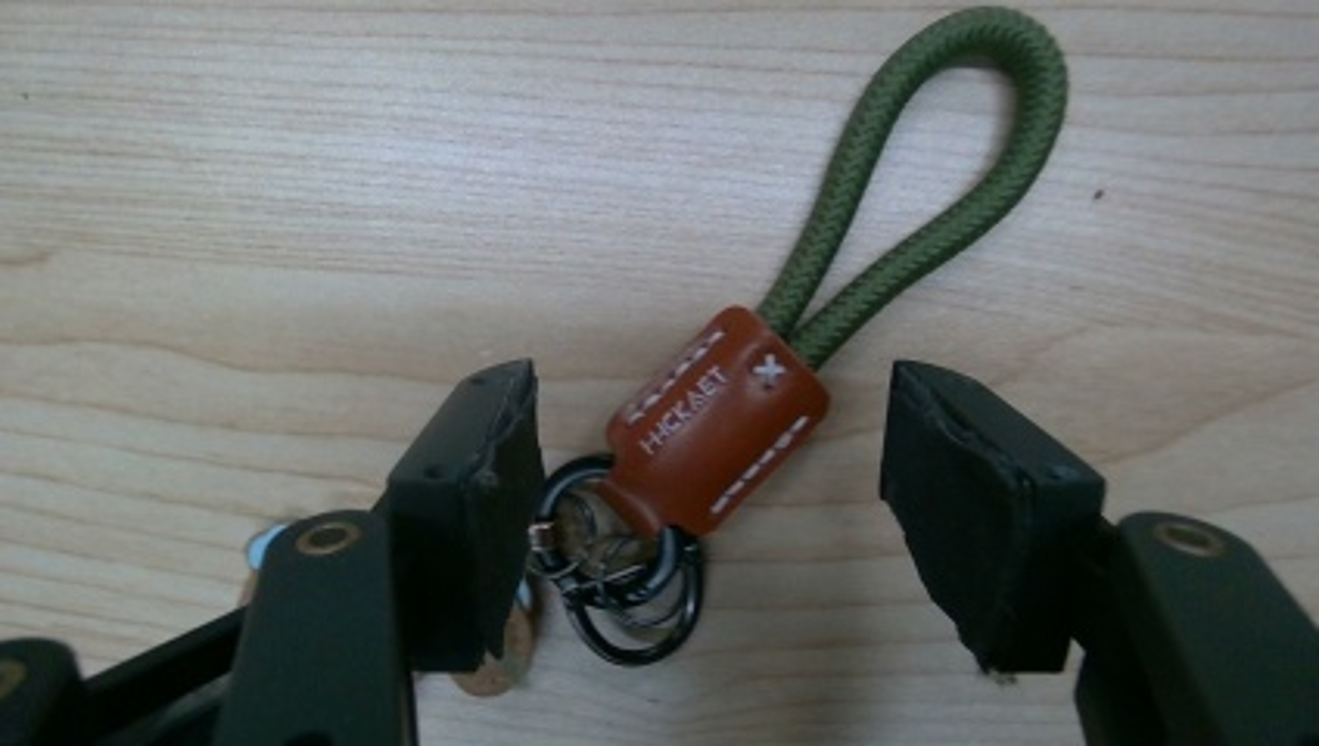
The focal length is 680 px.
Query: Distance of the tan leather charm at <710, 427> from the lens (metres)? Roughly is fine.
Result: About 0.11 m
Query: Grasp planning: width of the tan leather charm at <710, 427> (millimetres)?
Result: About 25 mm
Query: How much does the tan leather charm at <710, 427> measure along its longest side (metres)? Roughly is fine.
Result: About 0.04 m
